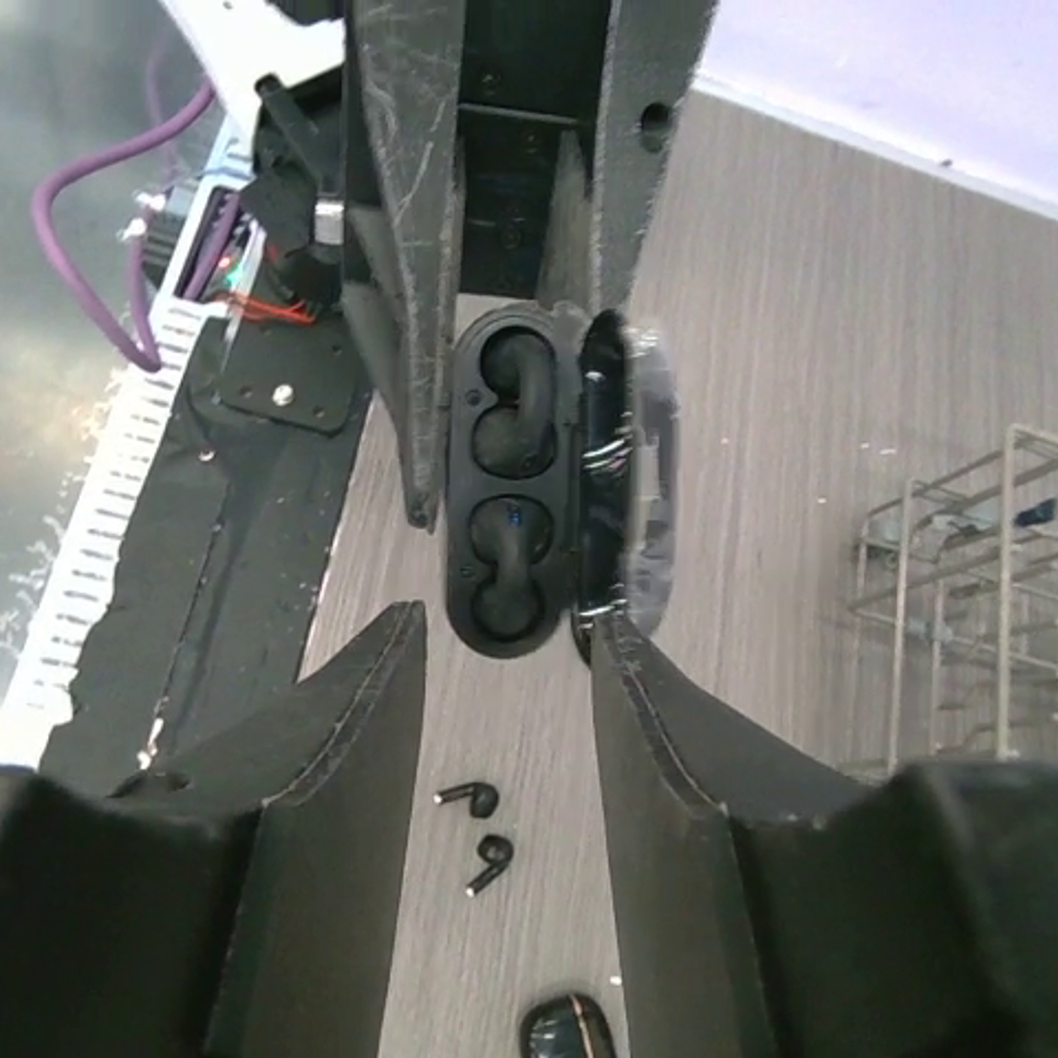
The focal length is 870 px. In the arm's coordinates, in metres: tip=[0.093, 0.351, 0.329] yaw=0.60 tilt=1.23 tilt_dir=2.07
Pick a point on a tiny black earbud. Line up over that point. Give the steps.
Tiny black earbud: at (481, 794)
Going straight down, the gripper lands at: (490, 644)
Gap right in the image ≈ 0.066 m
Gap up in the image ≈ -0.014 m
Image right, in the arm's axes = (cos(yaw), sin(yaw)) = (cos(0.60), sin(0.60)) = (0.825, 0.565)
Image up, in the arm's axes = (-sin(yaw), cos(yaw)) = (-0.565, 0.825)
Move = gap right × image right + gap up × image up = 0.066 × (0.825, 0.565) + (-0.014) × (-0.565, 0.825) = (0.062, 0.026) m
New position = tip + move = (0.093, 0.351) + (0.062, 0.026) = (0.155, 0.377) m
Distance to move = √(0.062² + 0.026²) = 0.067 m
Lined up before the move (within 0.02 m)? 0.067 ≥ 0.02, so no
